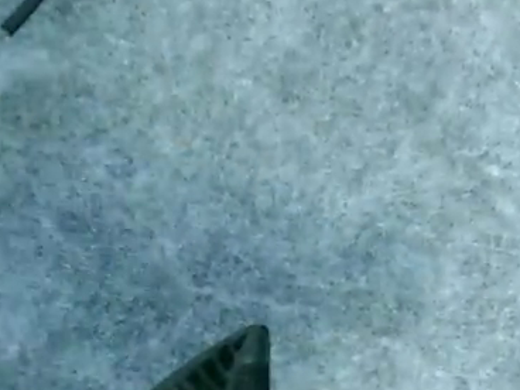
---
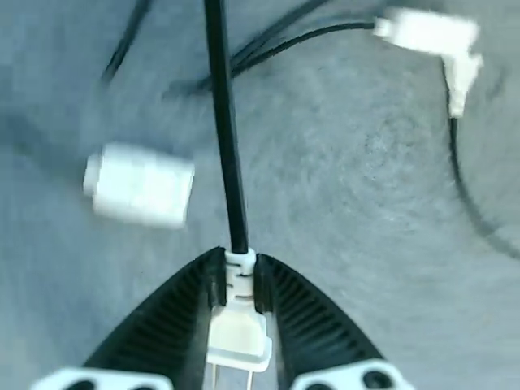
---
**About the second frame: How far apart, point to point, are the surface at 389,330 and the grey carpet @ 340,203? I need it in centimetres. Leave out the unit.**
10.0

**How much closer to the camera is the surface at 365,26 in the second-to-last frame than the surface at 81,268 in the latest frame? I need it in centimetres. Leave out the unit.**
3.5

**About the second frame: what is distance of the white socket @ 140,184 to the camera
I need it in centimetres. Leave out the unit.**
22.9

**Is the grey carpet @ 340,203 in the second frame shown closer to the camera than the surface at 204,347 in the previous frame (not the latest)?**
No

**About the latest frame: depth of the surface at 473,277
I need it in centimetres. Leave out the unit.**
27.9

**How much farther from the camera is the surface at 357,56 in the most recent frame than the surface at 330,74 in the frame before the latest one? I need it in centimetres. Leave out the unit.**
6.5

